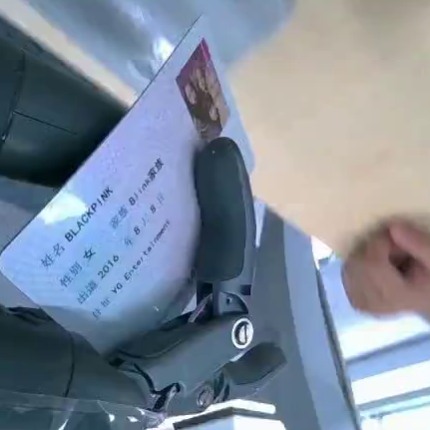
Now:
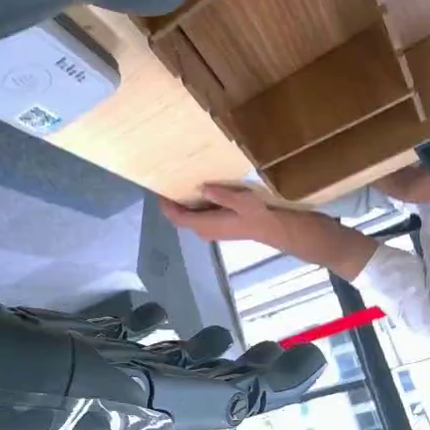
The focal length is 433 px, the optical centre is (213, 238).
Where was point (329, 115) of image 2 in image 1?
out of view
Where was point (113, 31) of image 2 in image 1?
out of view
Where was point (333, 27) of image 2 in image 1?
out of view
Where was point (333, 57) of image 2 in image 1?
out of view
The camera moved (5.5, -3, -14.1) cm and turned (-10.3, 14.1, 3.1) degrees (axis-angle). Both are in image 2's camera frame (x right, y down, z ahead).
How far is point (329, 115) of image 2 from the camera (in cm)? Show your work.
Match in image 1: out of view, so can't triangulate
Estimated depth ~ 25.7 cm
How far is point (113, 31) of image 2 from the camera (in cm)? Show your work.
Match in image 1: out of view, so can't triangulate
Estimated depth ~ 29.4 cm
